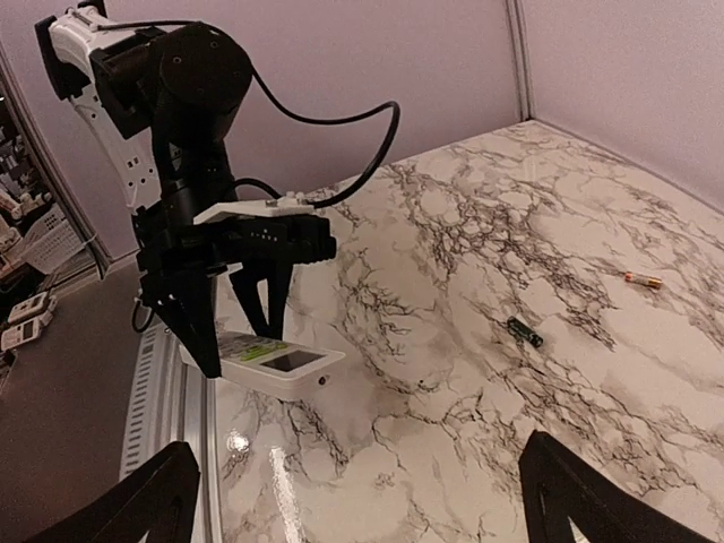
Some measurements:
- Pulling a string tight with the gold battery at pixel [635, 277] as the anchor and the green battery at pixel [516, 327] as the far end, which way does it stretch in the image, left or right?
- left
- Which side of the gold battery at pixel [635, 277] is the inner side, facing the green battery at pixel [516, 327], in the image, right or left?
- left
